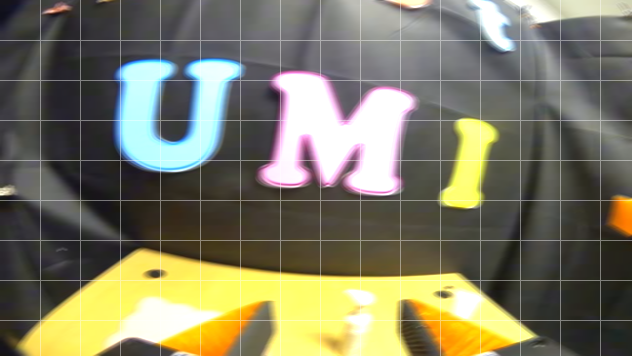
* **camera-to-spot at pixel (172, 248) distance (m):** 0.713
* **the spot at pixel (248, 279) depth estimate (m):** 0.685
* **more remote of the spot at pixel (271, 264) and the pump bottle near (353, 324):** spot at pixel (271, 264)
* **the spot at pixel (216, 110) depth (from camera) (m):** 0.587
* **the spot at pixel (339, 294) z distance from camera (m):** 0.657
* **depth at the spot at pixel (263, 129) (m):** 0.617
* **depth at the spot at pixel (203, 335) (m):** 0.092
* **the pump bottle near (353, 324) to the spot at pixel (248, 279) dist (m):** 0.404
